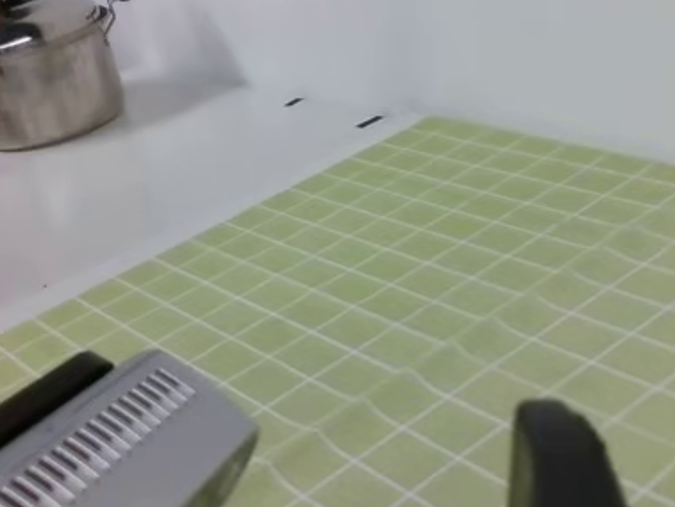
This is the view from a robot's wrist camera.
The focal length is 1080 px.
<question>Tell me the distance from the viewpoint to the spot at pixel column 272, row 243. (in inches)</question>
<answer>Estimated at 36.2 inches.</answer>
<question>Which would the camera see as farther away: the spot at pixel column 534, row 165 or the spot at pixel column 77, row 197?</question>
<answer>Farther: the spot at pixel column 77, row 197</answer>
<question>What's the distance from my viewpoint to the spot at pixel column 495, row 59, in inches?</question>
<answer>It's 41.0 inches away.</answer>
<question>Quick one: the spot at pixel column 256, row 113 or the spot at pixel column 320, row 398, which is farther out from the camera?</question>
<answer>The more distant is the spot at pixel column 256, row 113.</answer>
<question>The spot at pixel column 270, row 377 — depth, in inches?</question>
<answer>The spot at pixel column 270, row 377 sits about 28.6 inches away.</answer>
